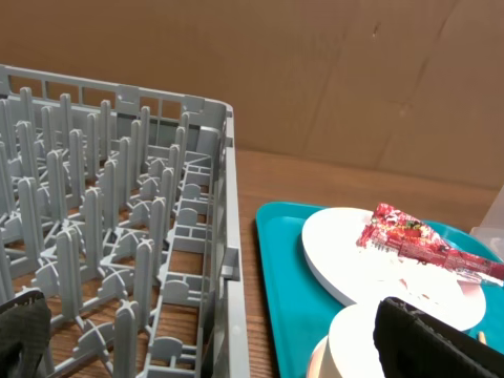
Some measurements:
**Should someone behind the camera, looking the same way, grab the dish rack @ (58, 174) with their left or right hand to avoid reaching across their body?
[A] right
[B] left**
[B]

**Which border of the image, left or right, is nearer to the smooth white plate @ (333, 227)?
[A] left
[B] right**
[B]

